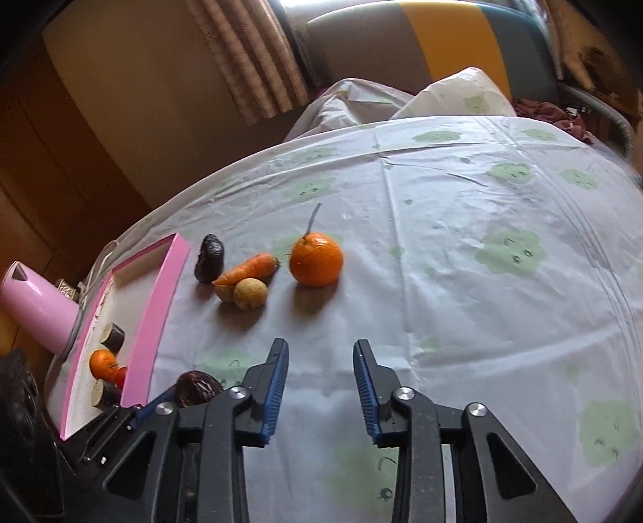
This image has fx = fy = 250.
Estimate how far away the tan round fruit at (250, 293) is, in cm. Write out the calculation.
Real size: about 2.4 cm
Opposite edges: (250, 278), (250, 309)
Size in the image = 309 - 278 = 31 px
Depth = focal length * real size / size in the image = 250 * 2.4 / 31 = 19.4 cm
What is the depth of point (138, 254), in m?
0.30
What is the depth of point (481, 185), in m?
0.19
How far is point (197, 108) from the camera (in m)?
0.94
